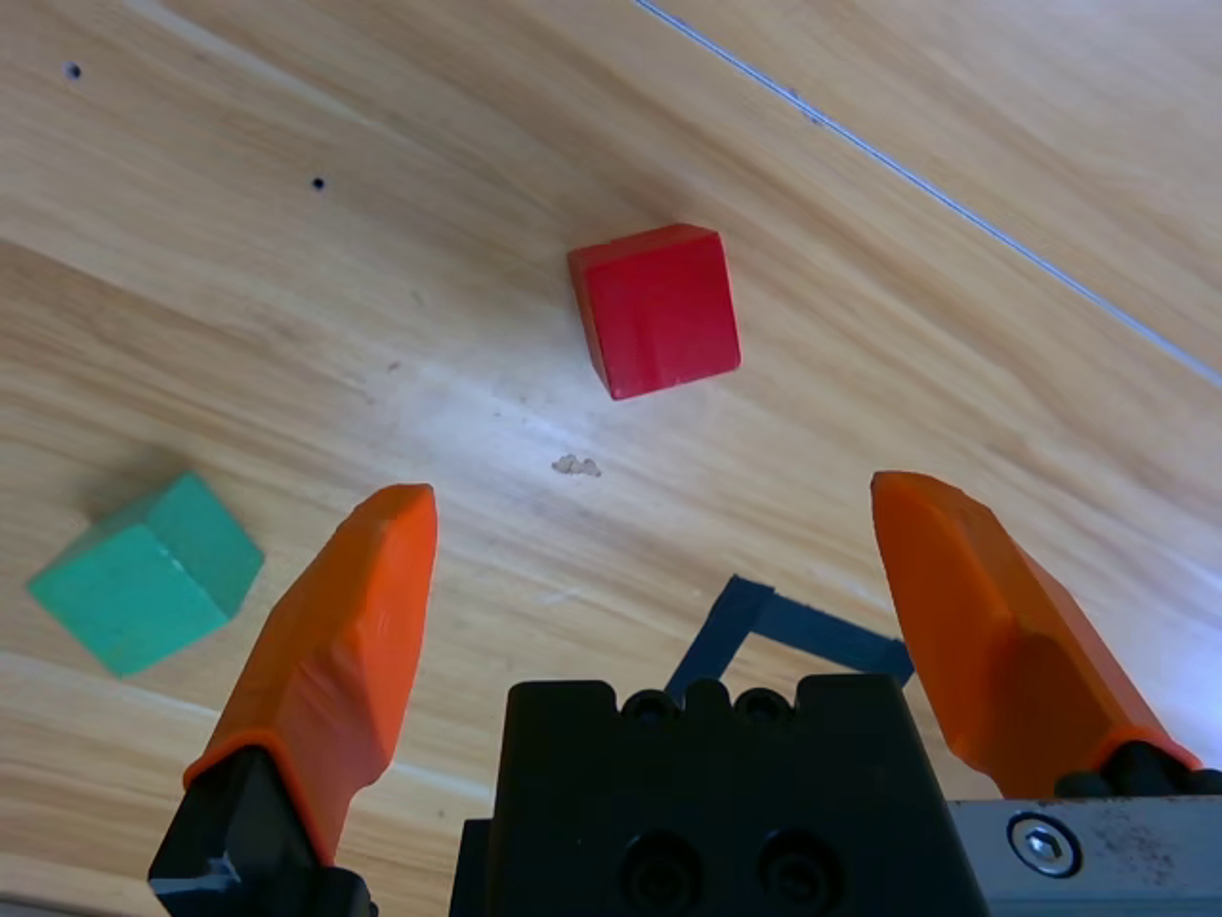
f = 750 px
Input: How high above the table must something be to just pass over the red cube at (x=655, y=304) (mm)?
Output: Its top is 40 mm up.
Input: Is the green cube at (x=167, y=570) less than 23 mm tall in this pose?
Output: no
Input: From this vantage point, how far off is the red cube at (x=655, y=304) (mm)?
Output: Roughly 211 mm.
